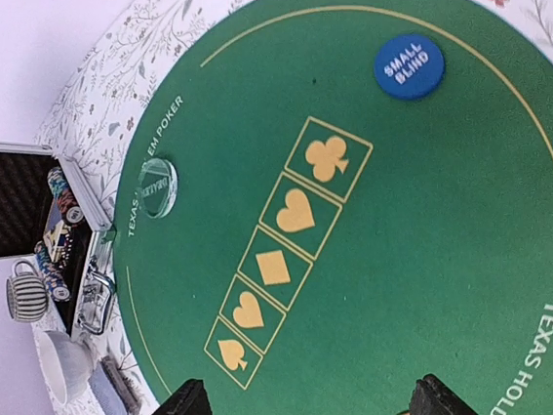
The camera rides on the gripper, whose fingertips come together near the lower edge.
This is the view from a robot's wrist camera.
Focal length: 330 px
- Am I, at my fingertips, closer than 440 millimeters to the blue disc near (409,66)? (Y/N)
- Y.
